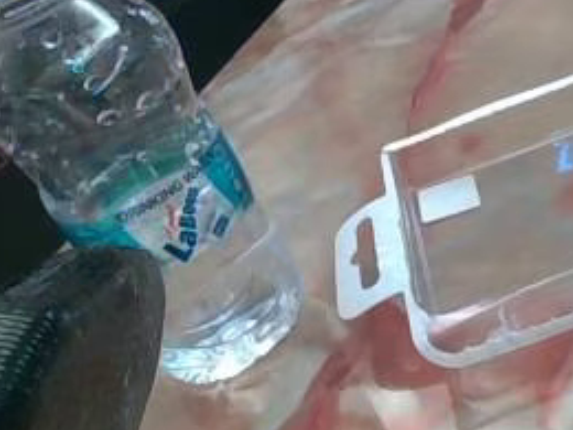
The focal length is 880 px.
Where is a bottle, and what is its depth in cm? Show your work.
Pixel: (82, 91)
Endpoints: (43, 192), (191, 80)
Size in the image = √((191 − 43)² + (192 − 80)²) = 186 px
Physical size ≈ 4.6 cm
Distance = focal length × physical size / size in the image = 880 × 4.6 / 186 = 21.8 cm
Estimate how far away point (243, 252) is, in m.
0.236
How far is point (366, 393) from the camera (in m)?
0.220
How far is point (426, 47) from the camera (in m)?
0.383
